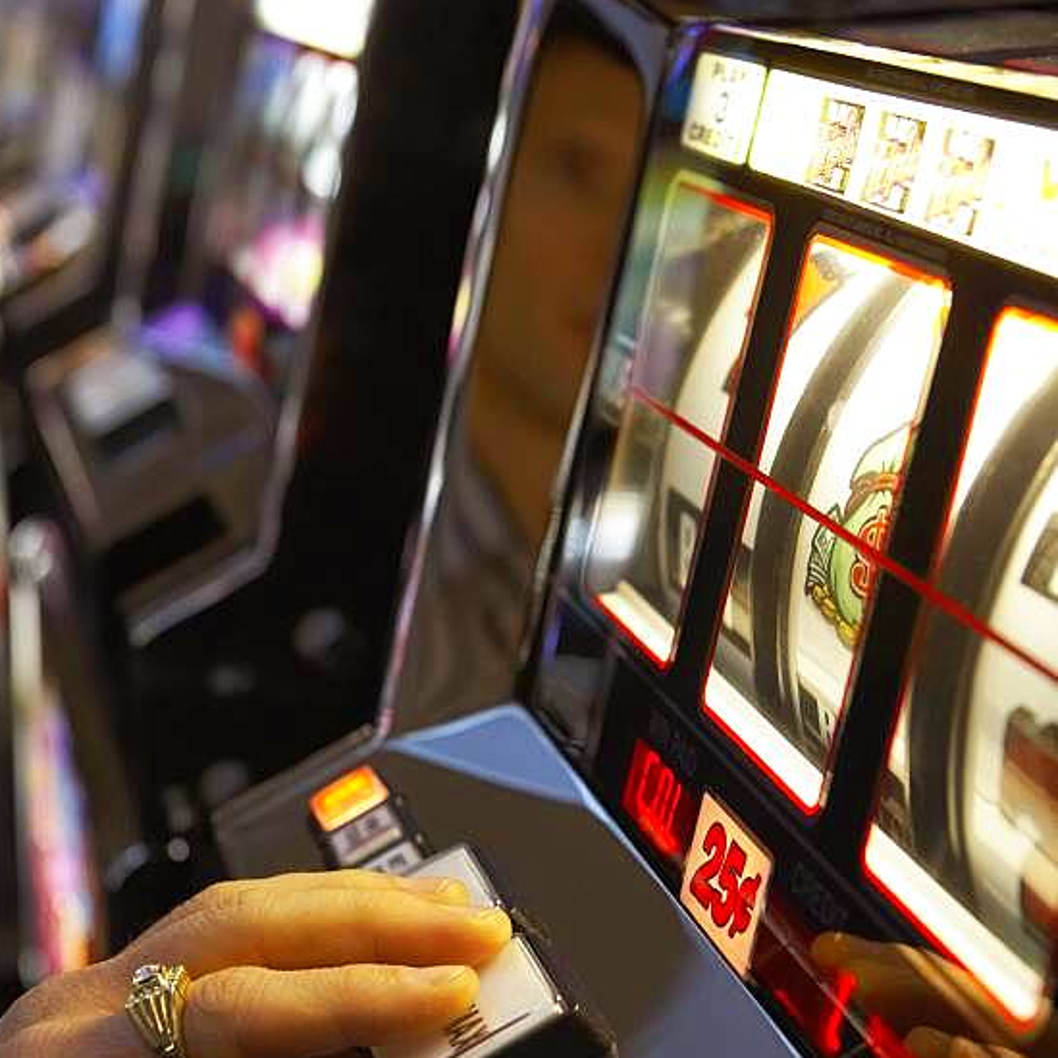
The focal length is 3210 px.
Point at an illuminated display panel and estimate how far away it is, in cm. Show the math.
Pixel: (821, 505)
Opposite edges: (767, 771), (879, 255)
Size in pixels = √((879 - 767)² + (771 - 255)²) = 528 px
Actual size ≈ 17.8 cm
Depth = focal length × actual size / size in pixels = 3210 × 17.8 / 528 = 108.2 cm
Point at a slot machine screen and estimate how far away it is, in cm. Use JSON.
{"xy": [272, 176], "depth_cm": 210.6}
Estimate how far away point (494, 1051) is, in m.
1.02
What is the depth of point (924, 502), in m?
1.02
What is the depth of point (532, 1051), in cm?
102.5
